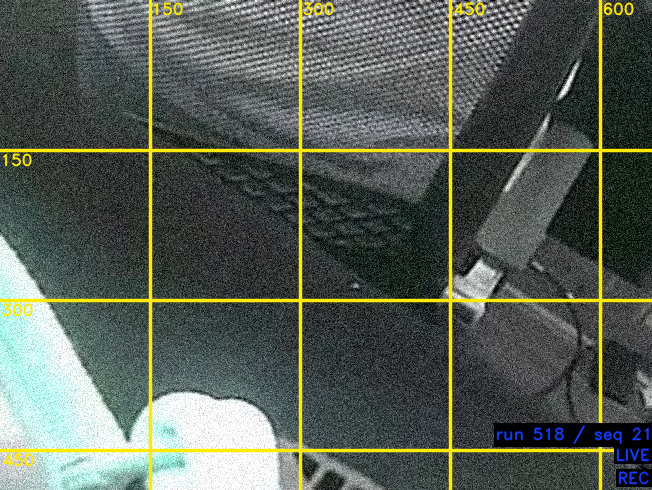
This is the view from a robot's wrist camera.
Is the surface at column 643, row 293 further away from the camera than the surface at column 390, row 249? yep
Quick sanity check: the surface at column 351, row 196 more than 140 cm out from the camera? nope
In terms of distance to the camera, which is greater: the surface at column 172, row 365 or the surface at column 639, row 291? Ranking the surface at column 172, row 365 and the surface at column 639, row 291 by depth, the farther comes out as the surface at column 639, row 291.
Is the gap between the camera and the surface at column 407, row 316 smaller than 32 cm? nope
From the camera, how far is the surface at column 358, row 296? The picture puts the surface at column 358, row 296 at a depth of 49.6 cm.
